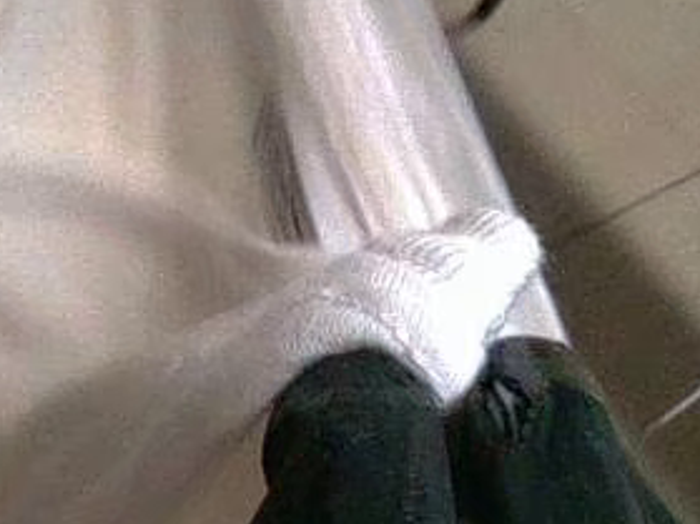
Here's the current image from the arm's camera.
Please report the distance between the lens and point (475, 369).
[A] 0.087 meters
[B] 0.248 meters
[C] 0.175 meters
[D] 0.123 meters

[A] 0.087 meters

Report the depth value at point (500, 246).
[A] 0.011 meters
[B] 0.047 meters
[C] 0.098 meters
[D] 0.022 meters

[C] 0.098 meters

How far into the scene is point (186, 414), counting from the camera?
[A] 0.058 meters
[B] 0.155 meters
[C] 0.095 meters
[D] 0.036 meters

[C] 0.095 meters

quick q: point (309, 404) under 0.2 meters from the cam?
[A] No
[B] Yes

[B] Yes

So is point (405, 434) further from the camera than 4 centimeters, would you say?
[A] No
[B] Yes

[B] Yes

